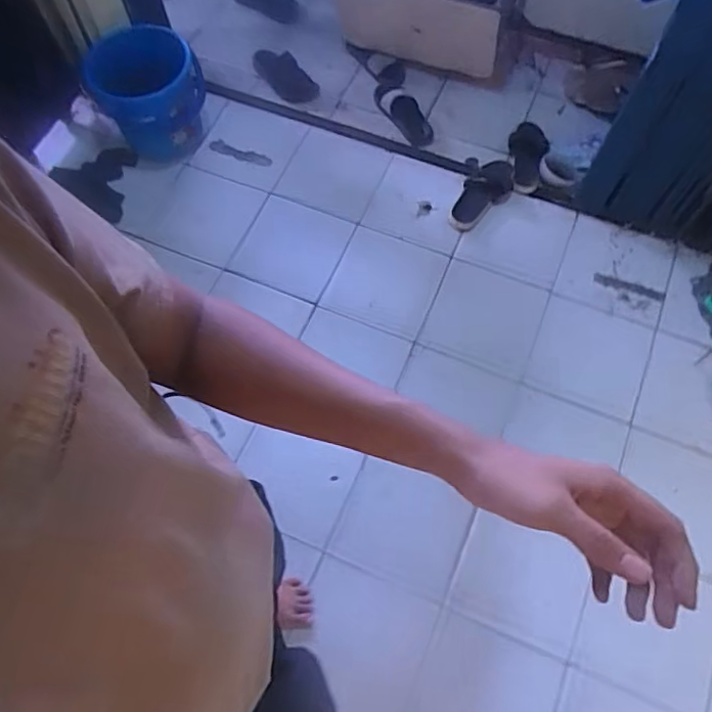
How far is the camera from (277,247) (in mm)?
1824

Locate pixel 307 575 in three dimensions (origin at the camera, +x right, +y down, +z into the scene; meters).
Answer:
(-0.113, 0.510, 1.399)

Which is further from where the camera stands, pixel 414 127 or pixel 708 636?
pixel 414 127

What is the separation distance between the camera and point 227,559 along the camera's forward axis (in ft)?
1.499

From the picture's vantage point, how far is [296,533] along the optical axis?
1426mm

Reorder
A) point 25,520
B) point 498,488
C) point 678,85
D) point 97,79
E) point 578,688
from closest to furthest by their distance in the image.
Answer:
point 25,520 < point 498,488 < point 578,688 < point 678,85 < point 97,79

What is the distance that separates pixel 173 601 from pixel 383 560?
43.57 inches

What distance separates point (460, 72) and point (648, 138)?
602 mm

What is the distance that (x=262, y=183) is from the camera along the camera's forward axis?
1.809 metres

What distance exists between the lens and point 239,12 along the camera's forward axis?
6.490 ft

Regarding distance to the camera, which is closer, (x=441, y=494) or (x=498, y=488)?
(x=498, y=488)

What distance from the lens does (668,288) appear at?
1667mm

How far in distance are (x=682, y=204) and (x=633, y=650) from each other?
1.160 m

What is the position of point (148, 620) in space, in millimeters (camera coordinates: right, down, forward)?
(-116, 148, 337)

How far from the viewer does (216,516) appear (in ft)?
1.449

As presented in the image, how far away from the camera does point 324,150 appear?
184.2cm

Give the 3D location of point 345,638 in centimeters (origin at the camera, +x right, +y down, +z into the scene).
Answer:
(-2.4, 64.3, 136.9)

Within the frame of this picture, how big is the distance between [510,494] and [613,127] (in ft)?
5.395

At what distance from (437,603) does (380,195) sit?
110.6 cm

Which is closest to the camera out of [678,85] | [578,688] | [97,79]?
[578,688]

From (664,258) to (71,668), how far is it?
5.862 ft

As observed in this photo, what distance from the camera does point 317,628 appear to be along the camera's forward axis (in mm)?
1375

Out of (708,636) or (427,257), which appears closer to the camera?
(708,636)
